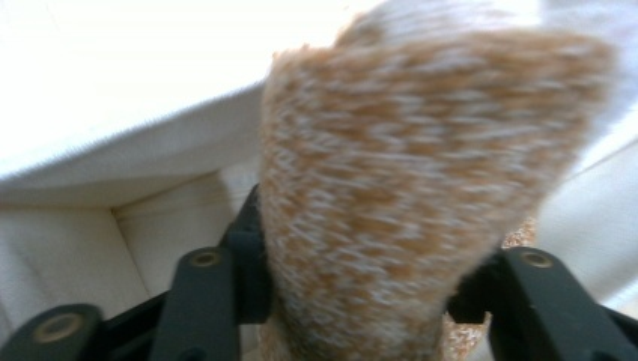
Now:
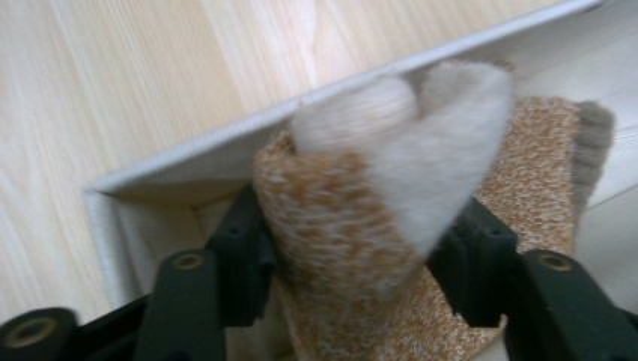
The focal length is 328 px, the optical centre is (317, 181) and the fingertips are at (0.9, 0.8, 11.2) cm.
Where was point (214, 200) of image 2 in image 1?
[144, 198]
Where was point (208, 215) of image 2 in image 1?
[136, 219]
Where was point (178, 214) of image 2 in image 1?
[91, 219]
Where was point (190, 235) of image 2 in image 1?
[109, 250]
